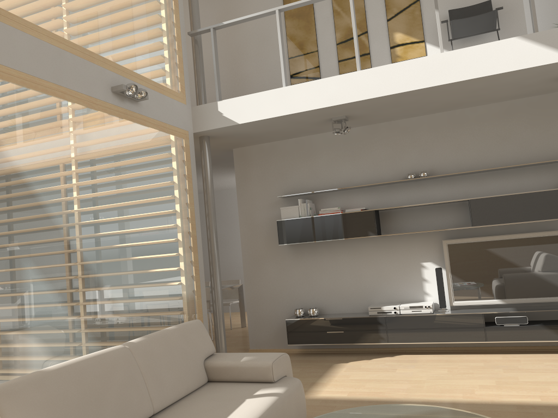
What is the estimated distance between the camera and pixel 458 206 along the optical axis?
5445 mm

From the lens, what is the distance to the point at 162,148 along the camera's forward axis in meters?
4.86

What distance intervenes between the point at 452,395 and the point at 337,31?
4343mm

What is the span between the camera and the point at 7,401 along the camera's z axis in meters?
2.07

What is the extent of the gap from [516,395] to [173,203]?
3.51 meters

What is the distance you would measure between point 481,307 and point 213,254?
9.96 ft

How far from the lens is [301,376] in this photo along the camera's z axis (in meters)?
4.91

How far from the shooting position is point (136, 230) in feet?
14.2

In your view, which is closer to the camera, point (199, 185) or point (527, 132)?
point (527, 132)

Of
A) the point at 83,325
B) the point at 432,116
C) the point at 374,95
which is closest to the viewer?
the point at 83,325

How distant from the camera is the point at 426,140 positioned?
5.60 meters

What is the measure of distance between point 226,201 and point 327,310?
533cm

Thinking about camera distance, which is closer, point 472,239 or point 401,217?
point 472,239

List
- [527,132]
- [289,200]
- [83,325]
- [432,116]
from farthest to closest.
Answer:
[289,200], [432,116], [527,132], [83,325]

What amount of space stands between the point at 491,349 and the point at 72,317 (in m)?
4.26

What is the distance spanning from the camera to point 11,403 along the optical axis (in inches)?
81.9

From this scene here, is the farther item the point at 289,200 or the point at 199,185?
the point at 199,185

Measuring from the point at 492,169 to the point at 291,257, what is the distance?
256cm

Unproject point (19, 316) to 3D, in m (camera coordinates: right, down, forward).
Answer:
(-1.67, 0.69, 3.11)

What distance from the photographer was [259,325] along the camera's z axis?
20.5 ft

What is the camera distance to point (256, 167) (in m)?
6.36

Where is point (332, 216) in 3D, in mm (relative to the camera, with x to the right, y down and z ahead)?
(622, 93, 5660)

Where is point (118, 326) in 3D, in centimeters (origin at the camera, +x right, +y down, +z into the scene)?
(-132, 97, 396)
